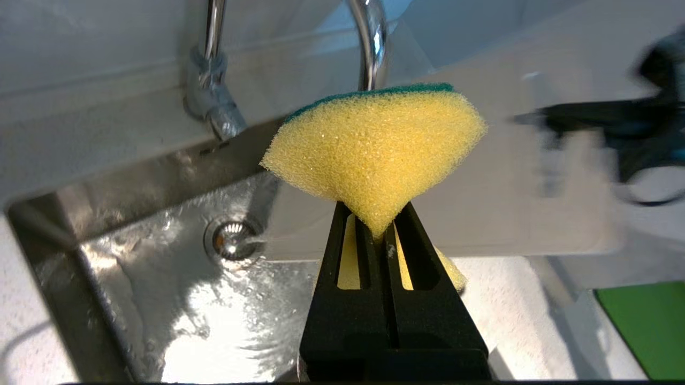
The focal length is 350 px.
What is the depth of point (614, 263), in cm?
51.3
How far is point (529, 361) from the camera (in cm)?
54.7
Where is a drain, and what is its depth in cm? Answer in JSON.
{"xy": [231, 244], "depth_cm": 64.0}
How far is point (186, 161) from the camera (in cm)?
50.9
